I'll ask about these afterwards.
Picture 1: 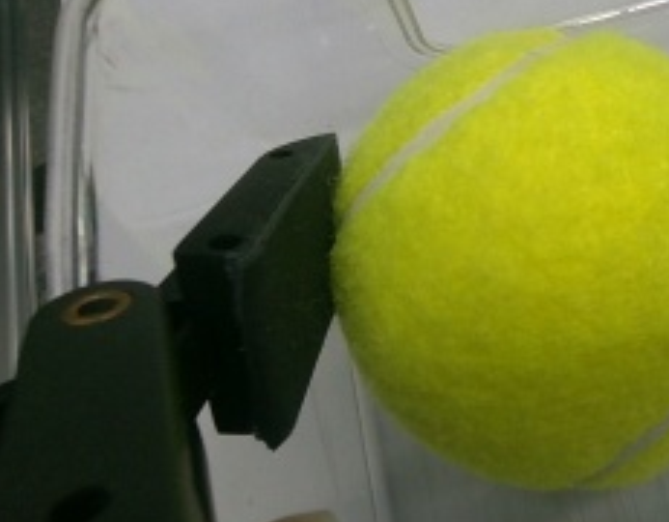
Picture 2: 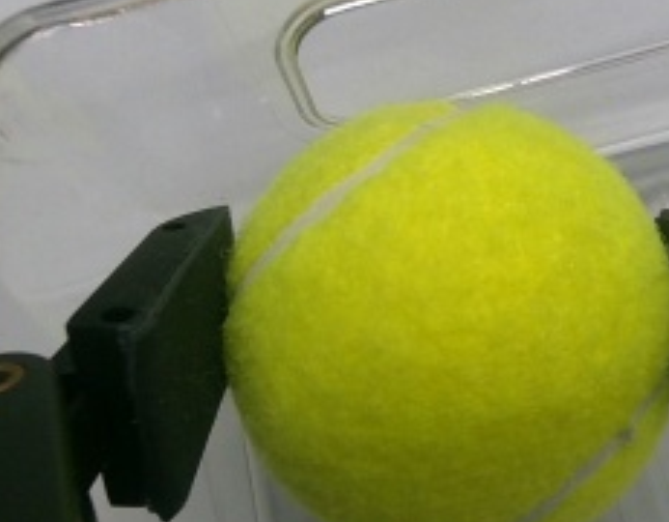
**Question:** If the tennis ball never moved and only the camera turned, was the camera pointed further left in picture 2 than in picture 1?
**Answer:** No.

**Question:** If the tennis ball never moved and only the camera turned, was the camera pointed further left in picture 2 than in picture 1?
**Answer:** No.

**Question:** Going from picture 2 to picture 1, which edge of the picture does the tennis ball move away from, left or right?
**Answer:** Left.

